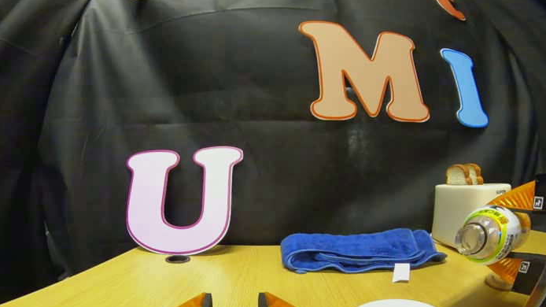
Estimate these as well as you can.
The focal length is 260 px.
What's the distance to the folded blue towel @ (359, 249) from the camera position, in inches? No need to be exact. 19 in
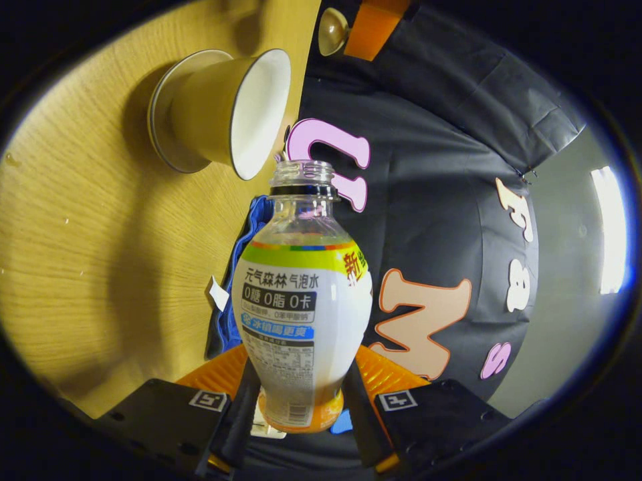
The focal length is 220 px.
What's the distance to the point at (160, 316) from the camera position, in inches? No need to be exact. 6 in
